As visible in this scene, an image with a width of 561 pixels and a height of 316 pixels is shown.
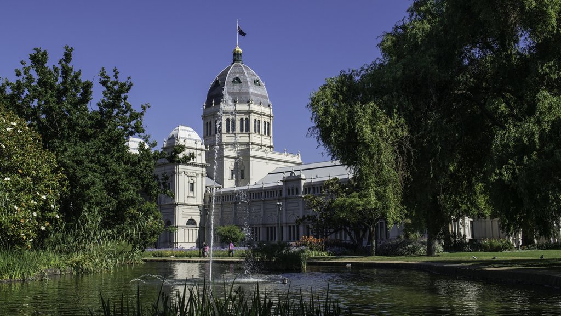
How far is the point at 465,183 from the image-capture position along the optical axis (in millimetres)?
25125

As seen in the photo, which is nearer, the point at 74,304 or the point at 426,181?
the point at 74,304

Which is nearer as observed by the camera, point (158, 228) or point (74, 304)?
point (74, 304)

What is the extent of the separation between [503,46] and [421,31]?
11.6 ft

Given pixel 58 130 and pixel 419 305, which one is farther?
pixel 58 130

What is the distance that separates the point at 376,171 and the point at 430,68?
4.08 meters

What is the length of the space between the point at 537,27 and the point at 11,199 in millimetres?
18159

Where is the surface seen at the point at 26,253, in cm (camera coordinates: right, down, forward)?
(-889, 334, 2064)

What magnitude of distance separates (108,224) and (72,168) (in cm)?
419

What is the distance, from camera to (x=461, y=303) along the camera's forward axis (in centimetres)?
1306

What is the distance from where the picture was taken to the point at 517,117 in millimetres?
20078

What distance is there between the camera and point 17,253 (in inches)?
808

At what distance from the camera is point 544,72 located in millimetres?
18969

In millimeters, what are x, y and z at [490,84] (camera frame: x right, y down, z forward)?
(7565, -2660, 21328)

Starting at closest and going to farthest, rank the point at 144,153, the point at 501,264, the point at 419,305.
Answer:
the point at 419,305 → the point at 501,264 → the point at 144,153

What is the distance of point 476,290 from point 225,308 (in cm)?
1126

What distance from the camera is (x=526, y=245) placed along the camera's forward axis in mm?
55656

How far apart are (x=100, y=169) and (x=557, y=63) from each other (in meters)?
19.6

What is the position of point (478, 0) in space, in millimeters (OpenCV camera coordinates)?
(6332, -5018, 18891)

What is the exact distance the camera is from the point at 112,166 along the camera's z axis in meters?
27.9

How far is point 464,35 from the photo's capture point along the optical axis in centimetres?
2039

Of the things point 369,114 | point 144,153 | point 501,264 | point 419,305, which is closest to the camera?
point 419,305

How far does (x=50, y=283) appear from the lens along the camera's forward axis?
18.9 metres
